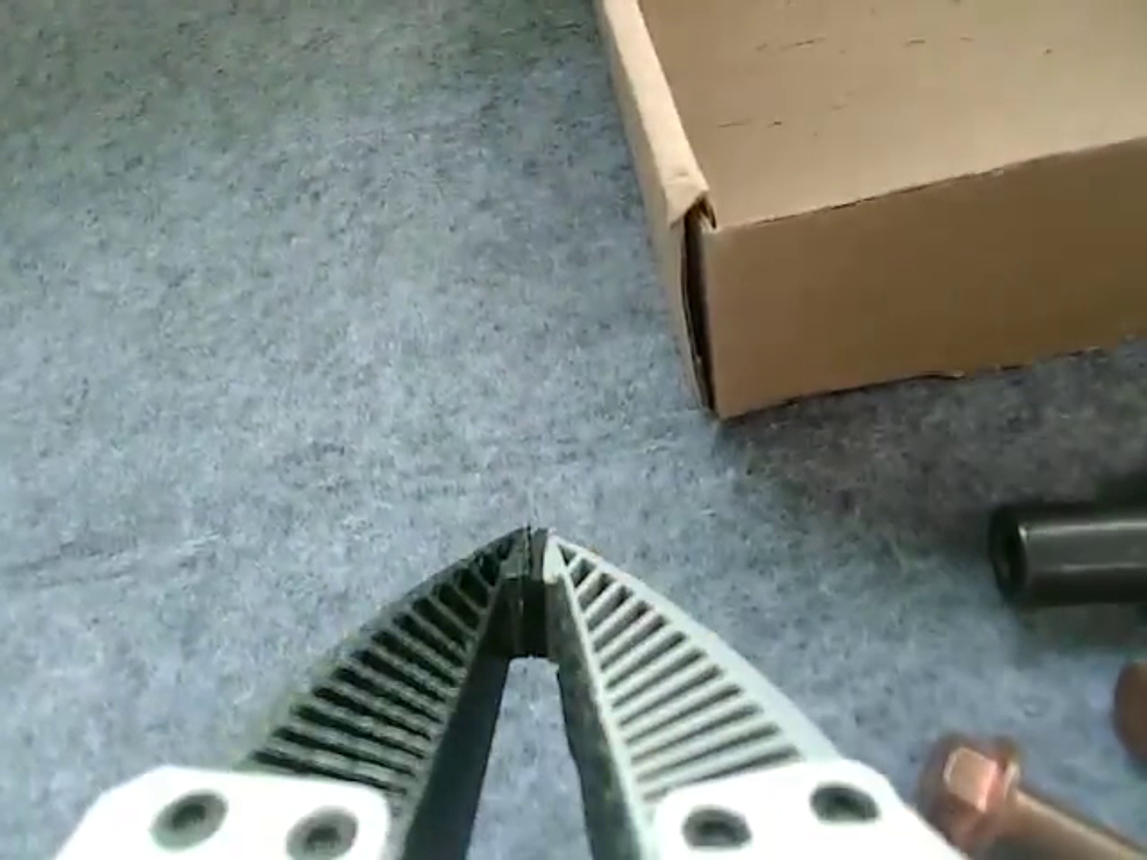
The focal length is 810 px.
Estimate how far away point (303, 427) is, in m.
0.190
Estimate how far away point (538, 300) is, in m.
0.192
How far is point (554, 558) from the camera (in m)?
0.119
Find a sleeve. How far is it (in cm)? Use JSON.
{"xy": [1076, 554], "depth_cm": 12.9}
